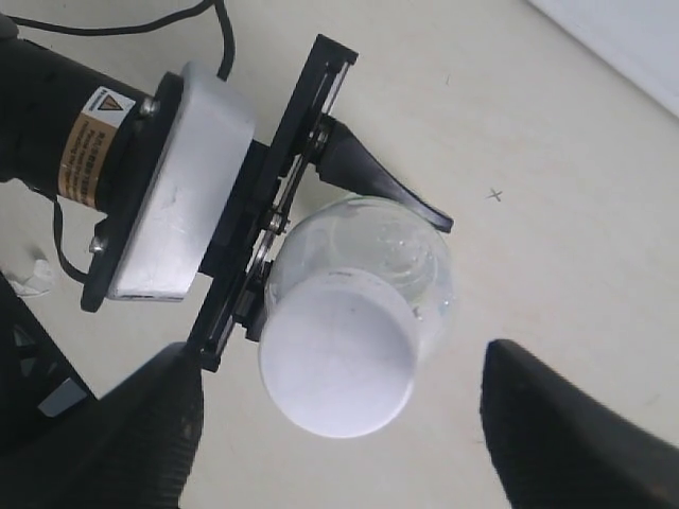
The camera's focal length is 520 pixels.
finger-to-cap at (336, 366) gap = 0.3 inches
